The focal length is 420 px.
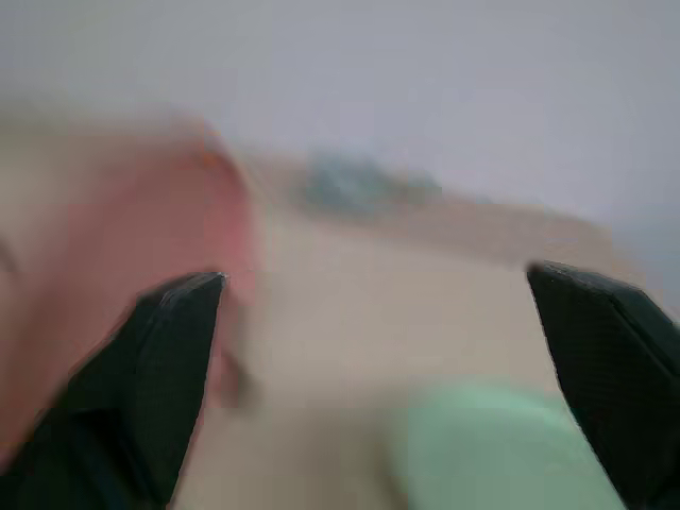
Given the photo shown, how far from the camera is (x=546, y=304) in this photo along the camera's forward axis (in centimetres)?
9.4

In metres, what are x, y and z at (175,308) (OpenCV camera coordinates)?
(-0.028, 0.010, 0.074)

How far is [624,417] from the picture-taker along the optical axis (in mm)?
69

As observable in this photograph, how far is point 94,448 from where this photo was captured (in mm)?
58

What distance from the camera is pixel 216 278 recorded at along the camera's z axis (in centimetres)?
9.7

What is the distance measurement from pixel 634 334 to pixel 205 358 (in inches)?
3.09

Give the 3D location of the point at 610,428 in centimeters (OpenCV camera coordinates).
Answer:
(4.8, 3.0, 7.2)

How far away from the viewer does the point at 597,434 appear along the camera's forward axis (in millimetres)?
76

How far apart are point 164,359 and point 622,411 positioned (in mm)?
76

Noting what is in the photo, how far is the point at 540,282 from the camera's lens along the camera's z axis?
97 mm

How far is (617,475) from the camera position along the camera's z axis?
7.1cm

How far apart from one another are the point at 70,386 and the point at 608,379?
0.087 m

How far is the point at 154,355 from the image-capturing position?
66 mm

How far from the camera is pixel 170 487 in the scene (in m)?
0.070

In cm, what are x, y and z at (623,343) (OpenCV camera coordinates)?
(4.7, 1.5, 6.8)

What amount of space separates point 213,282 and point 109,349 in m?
0.032
